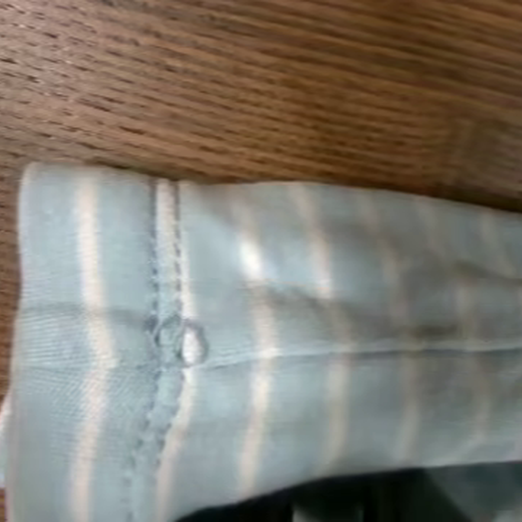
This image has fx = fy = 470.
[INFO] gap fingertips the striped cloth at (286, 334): 3.1cm.
